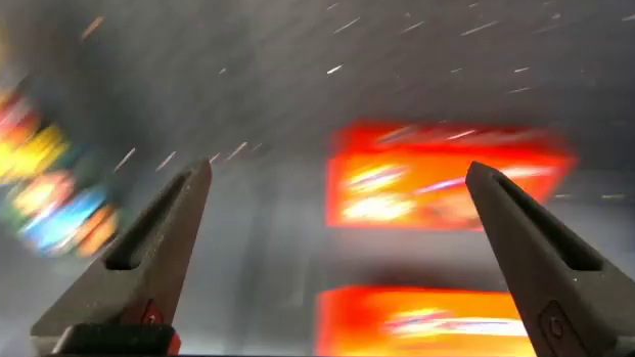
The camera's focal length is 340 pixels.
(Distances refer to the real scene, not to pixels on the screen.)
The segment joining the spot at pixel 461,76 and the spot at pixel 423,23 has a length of 58 millimetres.
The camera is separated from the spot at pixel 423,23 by 250 millimetres.
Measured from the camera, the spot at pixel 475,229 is 360 millimetres away.
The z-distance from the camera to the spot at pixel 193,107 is 310 millimetres.
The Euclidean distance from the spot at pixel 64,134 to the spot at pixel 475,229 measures 441 millimetres.
